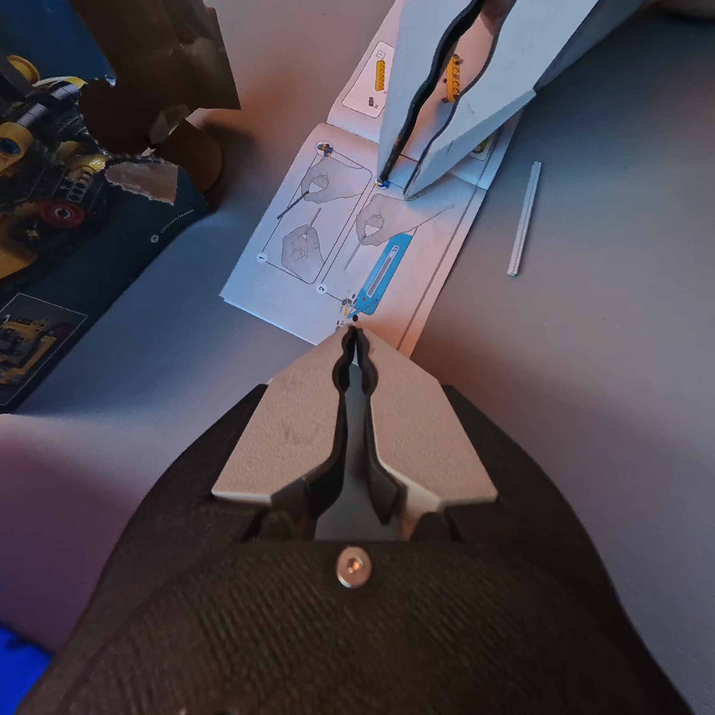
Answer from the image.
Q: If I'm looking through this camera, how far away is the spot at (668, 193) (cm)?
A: 17.2 cm.
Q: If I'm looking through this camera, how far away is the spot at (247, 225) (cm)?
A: 16.4 cm.
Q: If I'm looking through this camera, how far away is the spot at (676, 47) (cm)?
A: 19.1 cm.
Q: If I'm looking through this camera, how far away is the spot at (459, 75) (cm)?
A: 18.2 cm.
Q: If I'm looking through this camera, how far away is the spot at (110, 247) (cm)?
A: 13.4 cm.
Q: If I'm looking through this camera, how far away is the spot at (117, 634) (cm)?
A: 4.3 cm.
